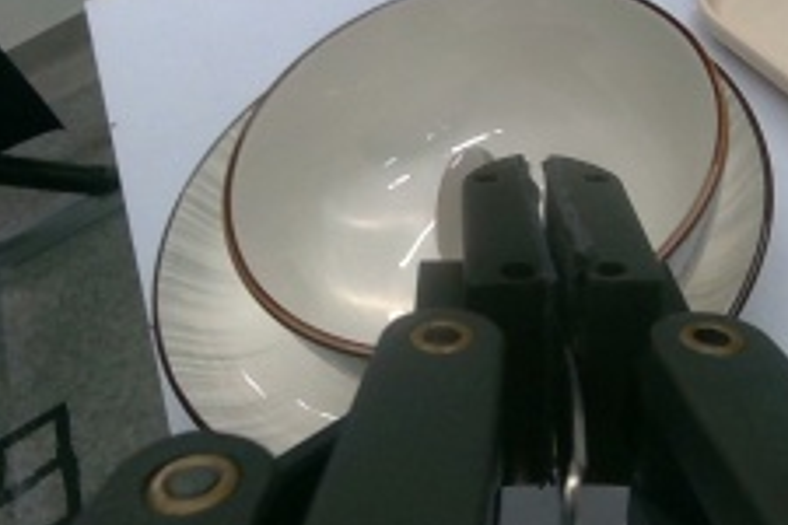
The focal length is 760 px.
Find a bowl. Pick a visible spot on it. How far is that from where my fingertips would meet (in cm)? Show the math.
Where the fingertips would meet: at (517, 208), depth ≈ 10.8 cm
Bowl: at (530, 64), depth ≈ 21.3 cm
Forward = object depth - fingertip depth = 21.3 - 10.8 = 10.5 cm
Right of the fingertips ≈ 0.8 cm
Down from the fingertips ≈ -4.5 cm
Total distance = √(forward² + right² + down²) = √(10.5² + 0.8² + (-4.5)²) = 11.5 cm
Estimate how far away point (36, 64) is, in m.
1.717
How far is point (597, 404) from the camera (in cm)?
8.7
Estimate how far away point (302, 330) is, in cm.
14.8
